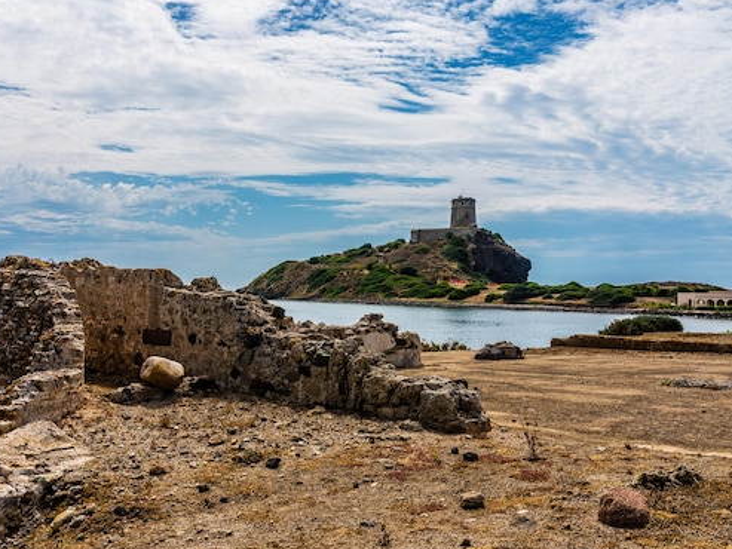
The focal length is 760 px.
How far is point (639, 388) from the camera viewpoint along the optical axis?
1591 cm

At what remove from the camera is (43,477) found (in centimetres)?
763

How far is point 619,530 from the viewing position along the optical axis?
6.24 metres

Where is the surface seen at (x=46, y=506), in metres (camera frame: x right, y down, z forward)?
(-3.19, 2.33, 7.39)

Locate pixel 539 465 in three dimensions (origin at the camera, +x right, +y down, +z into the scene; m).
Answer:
(1.92, 2.12, 8.46)

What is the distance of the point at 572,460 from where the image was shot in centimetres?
871

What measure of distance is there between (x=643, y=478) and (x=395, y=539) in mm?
2742

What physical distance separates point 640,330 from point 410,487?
2662 cm

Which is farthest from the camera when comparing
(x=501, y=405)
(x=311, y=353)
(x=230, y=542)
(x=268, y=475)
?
(x=501, y=405)

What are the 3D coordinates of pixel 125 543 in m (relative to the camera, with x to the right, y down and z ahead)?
(-2.10, 2.36, 6.48)

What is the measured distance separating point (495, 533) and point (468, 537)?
0.25 meters

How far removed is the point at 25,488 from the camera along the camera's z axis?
24.1 ft

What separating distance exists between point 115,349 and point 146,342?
0.72 m

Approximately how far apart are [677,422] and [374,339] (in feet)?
29.1

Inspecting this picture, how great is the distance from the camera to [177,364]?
39.7 ft

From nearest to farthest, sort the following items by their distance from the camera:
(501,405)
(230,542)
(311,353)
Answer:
(230,542), (311,353), (501,405)

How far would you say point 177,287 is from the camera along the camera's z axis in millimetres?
13446

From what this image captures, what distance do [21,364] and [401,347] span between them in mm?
10865

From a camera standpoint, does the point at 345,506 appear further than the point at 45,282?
No

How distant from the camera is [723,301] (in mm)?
76222

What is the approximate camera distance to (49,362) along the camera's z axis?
1044 centimetres

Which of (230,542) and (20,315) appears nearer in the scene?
(230,542)

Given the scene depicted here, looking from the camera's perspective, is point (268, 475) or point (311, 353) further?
point (311, 353)
